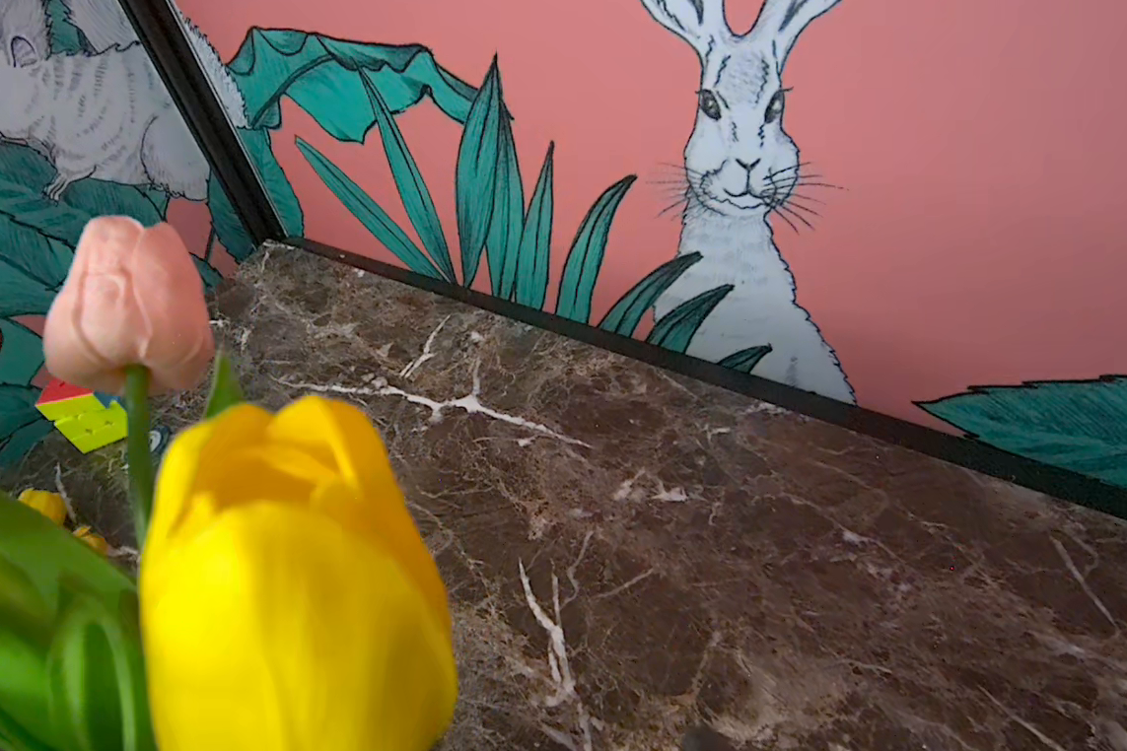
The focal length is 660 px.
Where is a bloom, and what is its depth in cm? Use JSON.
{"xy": [131, 301], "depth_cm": 14.5}
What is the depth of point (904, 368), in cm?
40.2
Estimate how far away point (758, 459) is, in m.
0.404
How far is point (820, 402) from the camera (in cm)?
43.4
